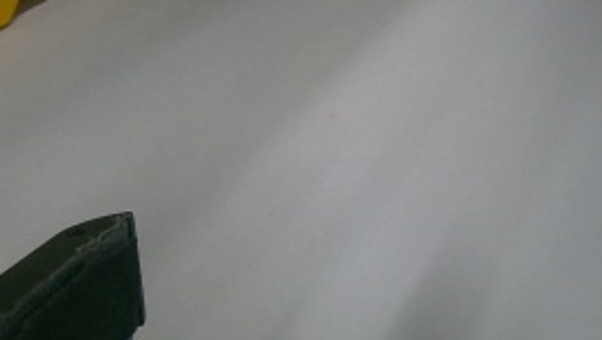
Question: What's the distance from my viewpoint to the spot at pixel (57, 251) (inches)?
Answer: Close to 3.0in.

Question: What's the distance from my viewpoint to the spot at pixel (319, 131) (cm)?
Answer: Depth: 18.8cm.

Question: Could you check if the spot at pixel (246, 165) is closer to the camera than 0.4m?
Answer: yes

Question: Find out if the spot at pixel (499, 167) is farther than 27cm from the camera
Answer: no

